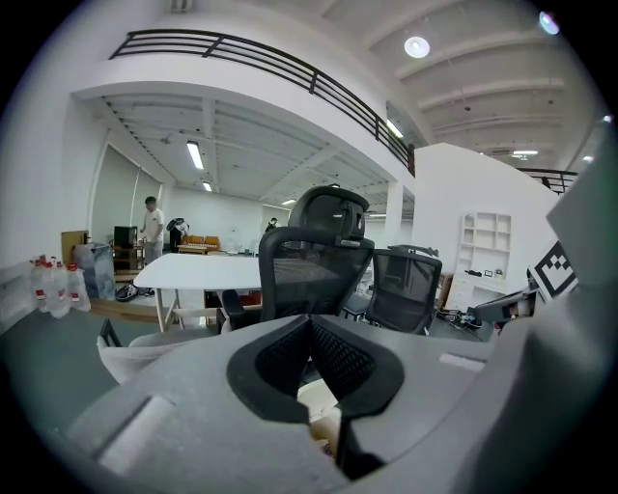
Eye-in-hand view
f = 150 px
Which is more close to camera, the surface at x=229, y=237 or the surface at x=218, y=156? Format: JSON
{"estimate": "surface at x=218, y=156"}
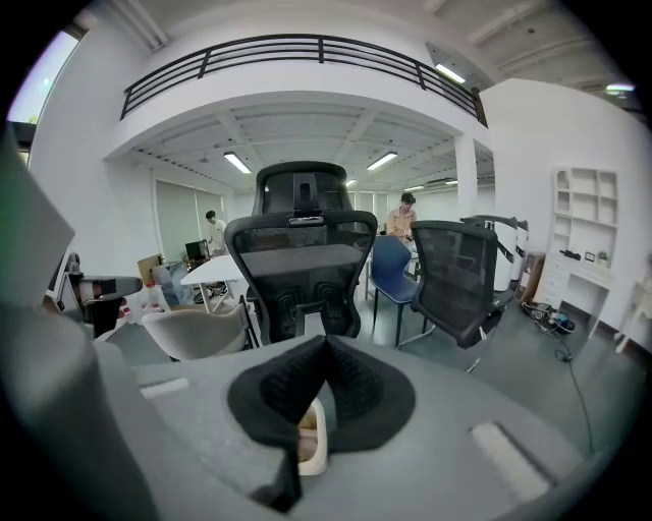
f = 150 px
Which is more close to camera, the surface at x=456, y=330 or the surface at x=239, y=294? Format: JSON
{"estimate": "surface at x=456, y=330"}
